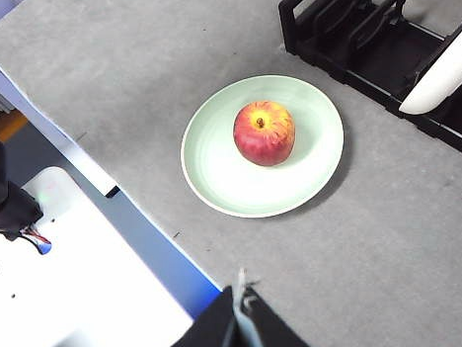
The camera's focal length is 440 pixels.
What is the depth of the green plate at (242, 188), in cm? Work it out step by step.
Actual size ≈ 19.8 cm
Edges: (182, 159), (342, 133)
Apparent size = √((342 − 182)² + (159 − 133)²) = 162 px
Distance from the camera = focal length × actual size / apparent size = 440 × 19.8 / 162 = 53.8 cm
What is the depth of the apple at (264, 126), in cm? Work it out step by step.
Actual size ≈ 7.3 cm
Edges: (264, 101), (264, 165)
Apparent size = 165 − 101 = 64 px
Distance from the camera = focal length × actual size / apparent size = 440 × 7.3 / 64 = 50.2 cm
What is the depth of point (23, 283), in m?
0.554
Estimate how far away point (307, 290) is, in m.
0.482
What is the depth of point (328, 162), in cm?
52.3
